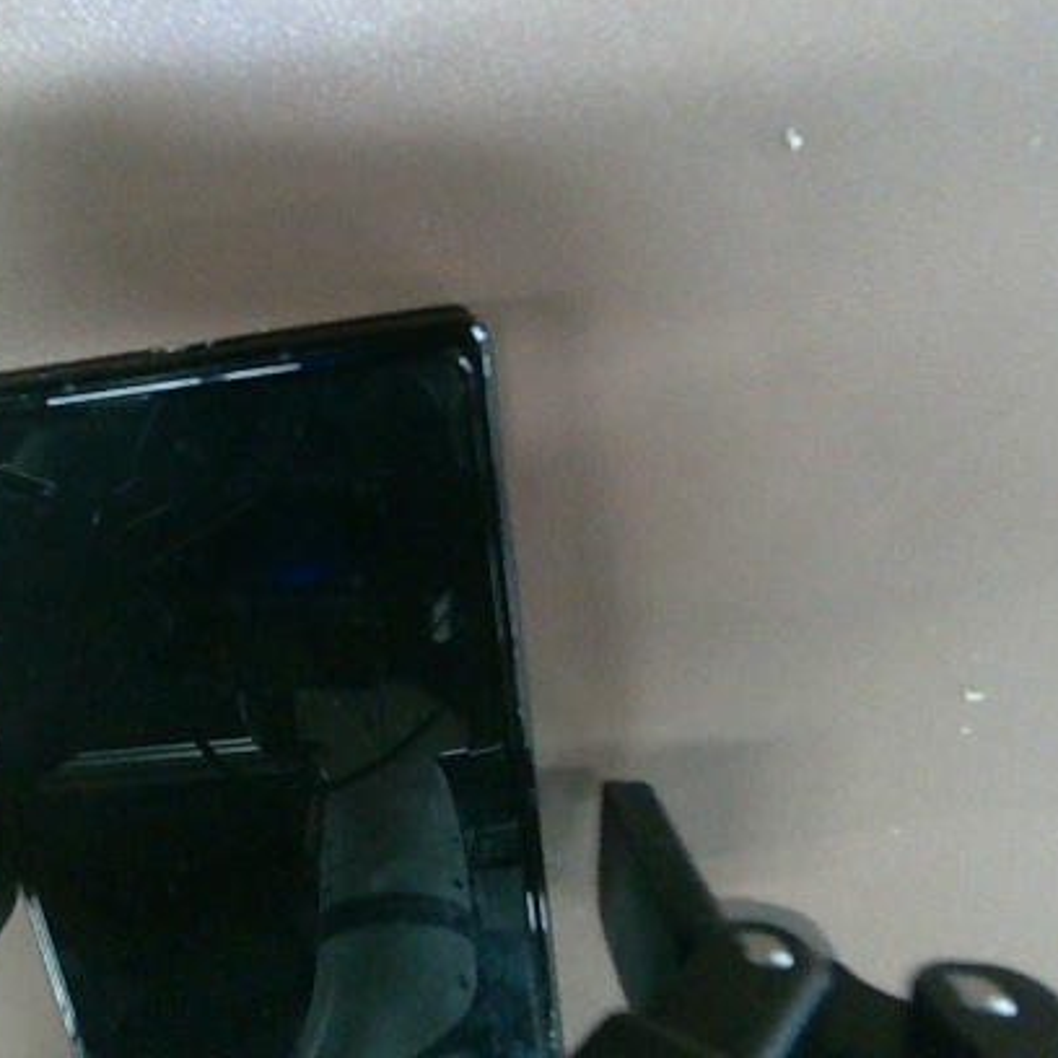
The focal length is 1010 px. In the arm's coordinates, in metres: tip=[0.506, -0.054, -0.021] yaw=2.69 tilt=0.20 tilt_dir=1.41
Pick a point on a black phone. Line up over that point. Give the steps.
Black phone: pixel (224, 569)
Spot straight below the gripper: (316, 804)
Offset right in the image ≈ -0.010 m
Offset up in the image ≈ 0.054 m
Image right, in the arm's axes = (cos(yaw), sin(yaw)) = (cos(2.69), sin(2.69)) = (-0.900, 0.436)
Image up, in the arm's axes = (-sin(yaw), cos(yaw)) = (-0.436, -0.900)
Move = offset right × image right + offset up × image up = -0.010 × (-0.900, 0.436) + 0.054 × (-0.436, -0.900) = (-0.015, -0.053) m
New position = tip + move = (0.506, -0.054) + (-0.015, -0.053) = (0.491, -0.107) m
Length of the move = √((-0.015)² + (-0.053)²) = 0.055 m
Lined up already (within 0.02 m)? 0.055 ≥ 0.02, so no
